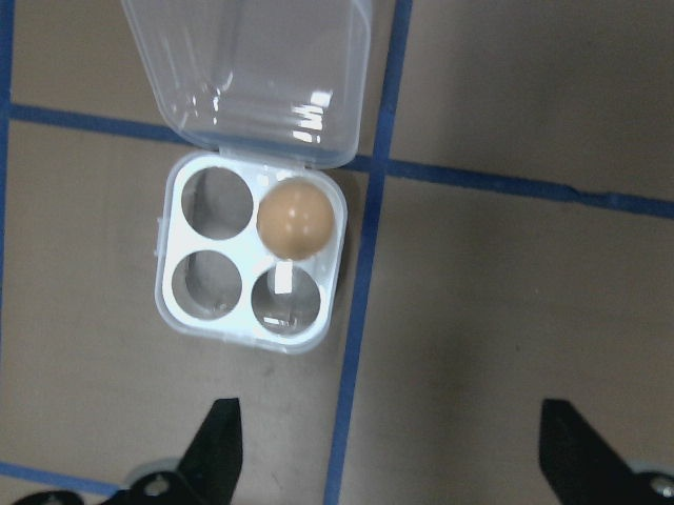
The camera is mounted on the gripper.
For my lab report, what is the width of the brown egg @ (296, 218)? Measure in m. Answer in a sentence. A gripper closing on the brown egg @ (296, 218) needs an opening of about 0.04 meters.
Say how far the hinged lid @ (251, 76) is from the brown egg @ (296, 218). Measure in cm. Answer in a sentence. The brown egg @ (296, 218) lies at a distance from the hinged lid @ (251, 76) of about 11 centimeters.
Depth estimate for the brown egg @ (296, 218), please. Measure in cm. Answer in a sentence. Seen from the camera, the brown egg @ (296, 218) lies at a depth of 24 centimeters.
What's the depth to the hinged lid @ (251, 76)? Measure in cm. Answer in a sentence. The hinged lid @ (251, 76) has a depth from the camera of 29 centimeters.
